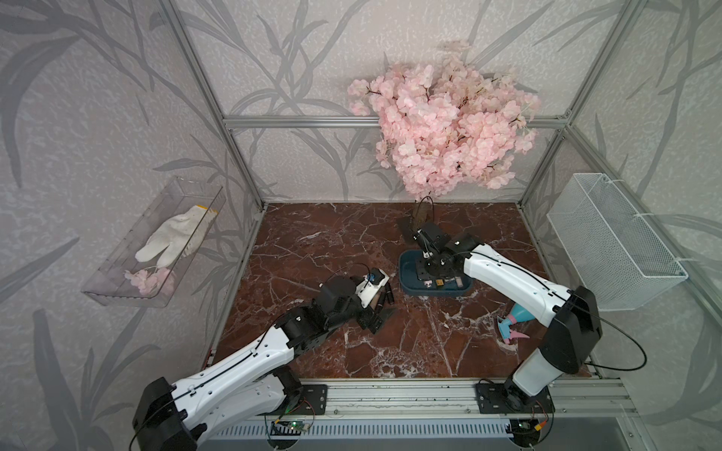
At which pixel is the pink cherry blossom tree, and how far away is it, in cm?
(446, 122), 61.0 cm
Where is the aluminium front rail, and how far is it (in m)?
(587, 398), 0.768 m
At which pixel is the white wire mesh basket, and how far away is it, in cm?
(627, 259), 61.5 cm
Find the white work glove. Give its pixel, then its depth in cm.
(178, 235), 68.9 cm
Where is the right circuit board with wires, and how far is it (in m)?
(524, 432), 0.717 m
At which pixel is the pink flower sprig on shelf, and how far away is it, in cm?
(162, 282), 56.9 cm
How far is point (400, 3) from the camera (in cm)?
73.3
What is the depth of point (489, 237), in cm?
111.4
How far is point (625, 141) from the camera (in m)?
0.769
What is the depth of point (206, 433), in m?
0.471
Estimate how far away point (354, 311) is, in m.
0.633
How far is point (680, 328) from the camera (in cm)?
62.7
